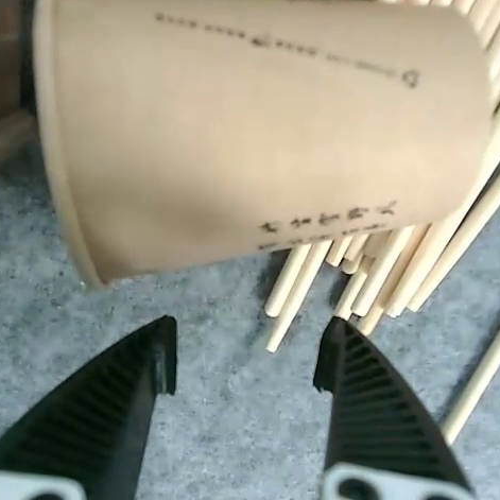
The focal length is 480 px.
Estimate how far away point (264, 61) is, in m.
0.091
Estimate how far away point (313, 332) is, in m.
0.181
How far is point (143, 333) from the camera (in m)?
0.120
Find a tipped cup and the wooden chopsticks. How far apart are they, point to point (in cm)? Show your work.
Tipped cup: pixel (270, 128), depth ≈ 9.2 cm
Wooden chopsticks: pixel (366, 277), depth ≈ 16.7 cm
Offset across the image ≈ 5.5 cm
Depth offset = 16.7 - 9.2 = 7.5 cm
Total distance = √(offset across the image² + depth offset²) = √(5.5² + 7.5²) = 9.3 cm
